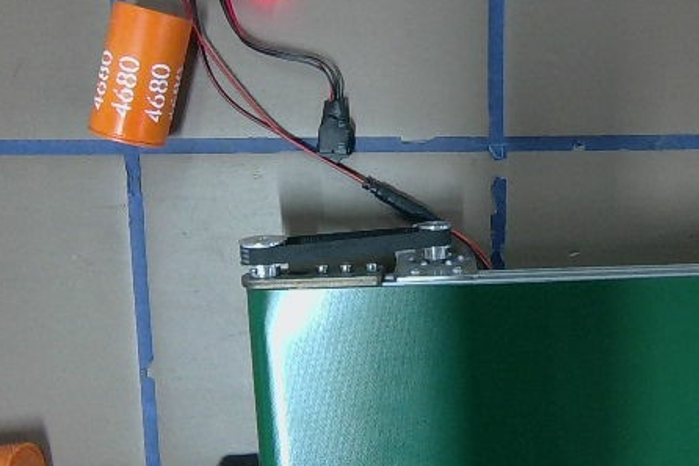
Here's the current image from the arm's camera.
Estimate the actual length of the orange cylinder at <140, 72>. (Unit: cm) approximately 8.0cm
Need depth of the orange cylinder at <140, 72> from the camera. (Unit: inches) approximately 16.8in
